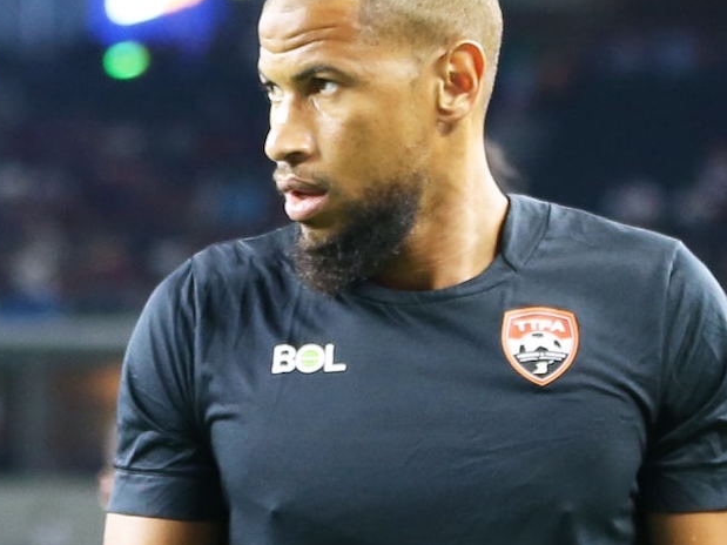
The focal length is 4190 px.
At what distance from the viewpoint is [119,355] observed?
53.6m

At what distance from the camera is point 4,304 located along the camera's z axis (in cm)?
5363

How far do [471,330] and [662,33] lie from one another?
187 ft

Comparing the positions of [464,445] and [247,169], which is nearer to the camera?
[464,445]

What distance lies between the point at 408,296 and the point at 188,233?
5067 centimetres

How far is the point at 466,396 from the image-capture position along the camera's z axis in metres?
4.88

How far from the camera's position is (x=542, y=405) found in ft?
16.0

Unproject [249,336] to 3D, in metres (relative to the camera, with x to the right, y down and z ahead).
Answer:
(-0.14, 0.08, 5.00)

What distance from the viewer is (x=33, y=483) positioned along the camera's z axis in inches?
2145

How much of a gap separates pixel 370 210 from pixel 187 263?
0.34m

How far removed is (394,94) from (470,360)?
0.33m

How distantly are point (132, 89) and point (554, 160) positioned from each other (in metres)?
7.07

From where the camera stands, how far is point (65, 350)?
53.3 m

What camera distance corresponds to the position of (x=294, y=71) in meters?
4.88

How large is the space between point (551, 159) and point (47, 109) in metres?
7.82

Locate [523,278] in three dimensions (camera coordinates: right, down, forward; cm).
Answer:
(19, 1, 510)

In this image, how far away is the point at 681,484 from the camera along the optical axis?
499 centimetres

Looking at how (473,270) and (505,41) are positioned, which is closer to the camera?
(473,270)

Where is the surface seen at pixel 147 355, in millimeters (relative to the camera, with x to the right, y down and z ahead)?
(-259, 99, 5033)

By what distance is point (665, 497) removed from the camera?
16.4 feet

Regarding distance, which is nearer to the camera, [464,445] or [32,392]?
[464,445]
